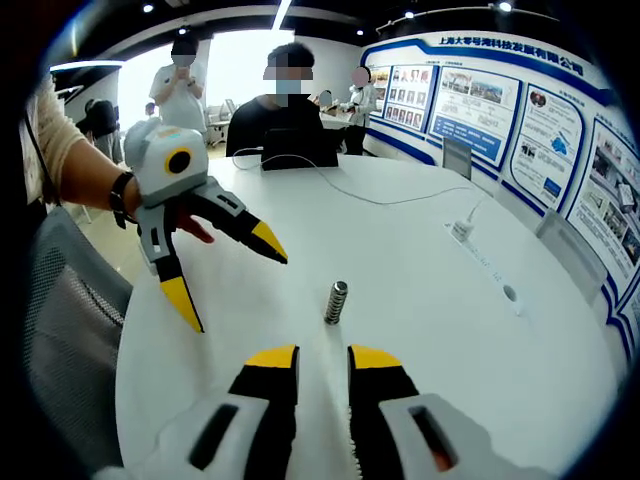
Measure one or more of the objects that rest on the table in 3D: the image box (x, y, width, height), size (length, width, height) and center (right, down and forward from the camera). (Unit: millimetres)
1. metal spring: [324, 281, 24, 44], [12, 11, 58], [14, 65, 194] mm

